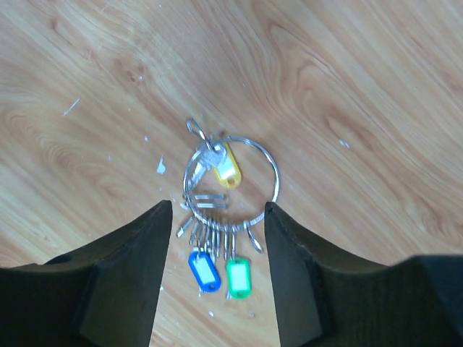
How far away is the blue tag located at (200, 262) from the hand's fingertips? Tell me briefly.
Answer: Something like 0.146 m.
How far the fingers are from the yellow tag located at (227, 173)? Tell me briefly.
Answer: Close to 0.101 m.
Lateral shift needed to align the end effector with the green tag located at (239, 267)? Tell me briefly.
Answer: Looks like 0.016 m to the right.
How far is it, along the gripper's heading, from the fingertips to the green tag located at (239, 267)? Tell me briefly.
Answer: 0.025 m forward.
